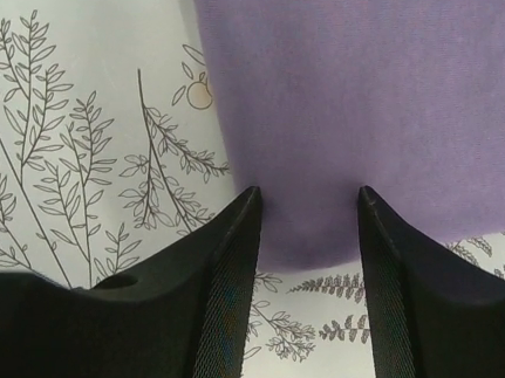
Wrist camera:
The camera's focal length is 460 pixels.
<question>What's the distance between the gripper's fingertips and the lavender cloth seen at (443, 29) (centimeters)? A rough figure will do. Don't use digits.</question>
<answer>Seven centimetres.</answer>
